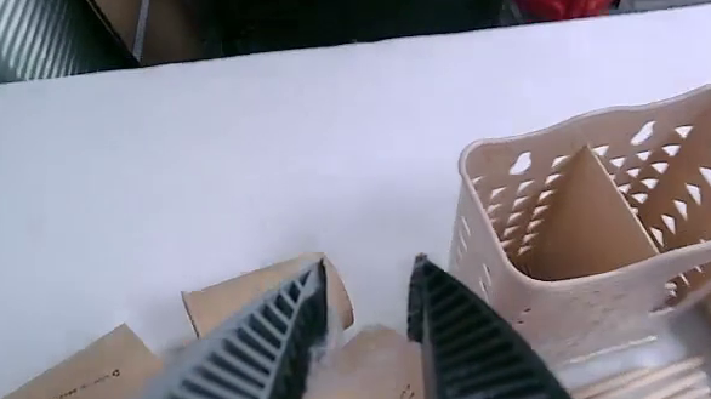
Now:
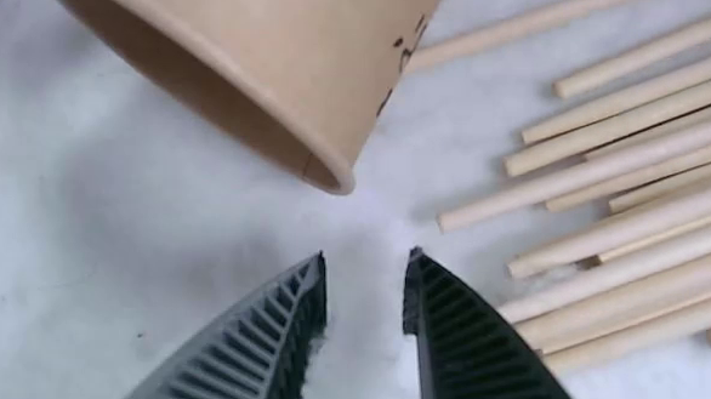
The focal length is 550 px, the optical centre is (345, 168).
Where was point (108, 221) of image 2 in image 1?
out of view
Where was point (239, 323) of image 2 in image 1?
on the gripper
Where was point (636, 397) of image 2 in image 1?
out of view
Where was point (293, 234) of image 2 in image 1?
out of view
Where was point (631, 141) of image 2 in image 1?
out of view
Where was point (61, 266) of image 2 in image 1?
out of view
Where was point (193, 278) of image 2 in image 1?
out of view
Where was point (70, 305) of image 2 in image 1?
out of view
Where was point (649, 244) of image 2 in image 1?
out of view
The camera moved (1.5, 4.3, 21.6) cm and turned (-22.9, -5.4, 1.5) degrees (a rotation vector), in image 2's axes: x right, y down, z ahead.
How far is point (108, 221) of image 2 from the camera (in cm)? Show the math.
Match in image 1: out of view, so can't triangulate
Depth ≈ 14.2 cm
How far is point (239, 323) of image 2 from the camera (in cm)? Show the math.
Match in image 1: it moves with the camera, so can't triangulate
Depth ≈ 9.8 cm
